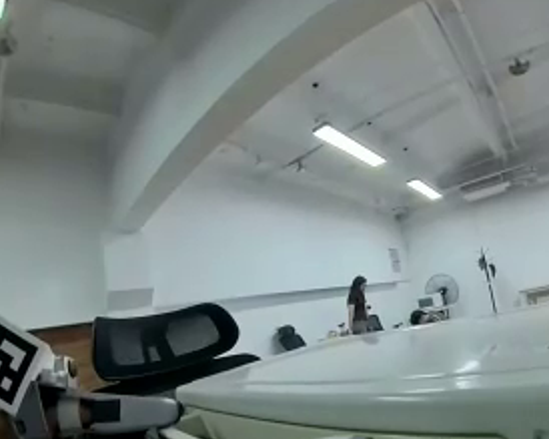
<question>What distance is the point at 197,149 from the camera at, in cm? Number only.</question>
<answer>191.7</answer>
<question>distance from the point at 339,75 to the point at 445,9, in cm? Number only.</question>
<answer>120.9</answer>
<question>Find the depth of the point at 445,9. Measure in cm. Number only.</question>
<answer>222.9</answer>
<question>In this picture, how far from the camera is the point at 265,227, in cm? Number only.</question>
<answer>401.2</answer>
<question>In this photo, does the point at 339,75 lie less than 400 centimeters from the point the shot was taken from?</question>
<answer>Yes.</answer>
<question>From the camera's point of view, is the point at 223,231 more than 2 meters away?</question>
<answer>Yes.</answer>
